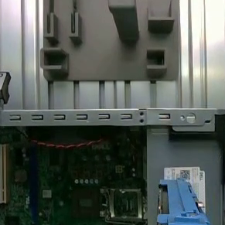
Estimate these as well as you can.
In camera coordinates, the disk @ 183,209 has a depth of 15.3 cm.
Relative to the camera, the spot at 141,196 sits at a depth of 44.2 cm.
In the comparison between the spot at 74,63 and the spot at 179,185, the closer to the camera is the spot at 179,185.
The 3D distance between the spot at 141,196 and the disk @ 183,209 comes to 29.8 cm.
